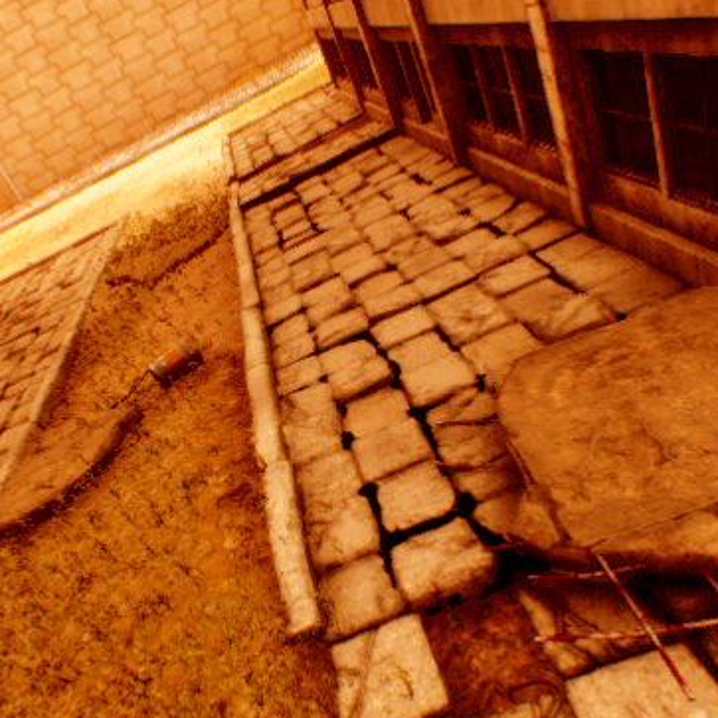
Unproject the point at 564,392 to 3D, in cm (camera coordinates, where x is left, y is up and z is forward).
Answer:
(-185, -33, 610)

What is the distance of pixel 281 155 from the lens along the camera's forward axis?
22.8m

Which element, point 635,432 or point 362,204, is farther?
point 362,204

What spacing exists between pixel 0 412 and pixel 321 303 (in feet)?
29.6

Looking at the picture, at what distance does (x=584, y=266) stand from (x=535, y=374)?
2.94m

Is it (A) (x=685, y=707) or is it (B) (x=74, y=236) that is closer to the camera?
(A) (x=685, y=707)

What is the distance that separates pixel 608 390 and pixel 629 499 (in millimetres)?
1310

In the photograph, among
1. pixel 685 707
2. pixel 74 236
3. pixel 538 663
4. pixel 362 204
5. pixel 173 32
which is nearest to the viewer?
pixel 685 707

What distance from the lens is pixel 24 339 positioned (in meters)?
18.9

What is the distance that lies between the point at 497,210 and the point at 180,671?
895cm

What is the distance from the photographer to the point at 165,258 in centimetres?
1889

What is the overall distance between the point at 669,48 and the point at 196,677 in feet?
23.8

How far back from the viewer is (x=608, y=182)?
8820 millimetres

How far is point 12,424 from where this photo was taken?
13492 mm

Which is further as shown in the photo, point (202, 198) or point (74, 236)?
point (74, 236)

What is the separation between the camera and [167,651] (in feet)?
18.2

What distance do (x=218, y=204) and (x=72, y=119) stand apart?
2872 cm

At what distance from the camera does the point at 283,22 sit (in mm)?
43129

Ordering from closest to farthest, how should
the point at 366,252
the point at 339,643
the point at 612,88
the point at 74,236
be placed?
the point at 339,643, the point at 366,252, the point at 612,88, the point at 74,236

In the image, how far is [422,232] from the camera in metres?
11.9

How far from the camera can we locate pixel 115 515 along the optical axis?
7718mm

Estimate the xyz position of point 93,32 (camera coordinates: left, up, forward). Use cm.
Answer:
(1742, 2114, 4075)

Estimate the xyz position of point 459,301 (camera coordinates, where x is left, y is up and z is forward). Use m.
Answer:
(-1.37, 0.78, 9.30)
